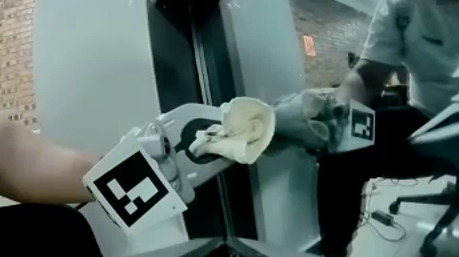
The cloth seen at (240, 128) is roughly 8.0cm across.
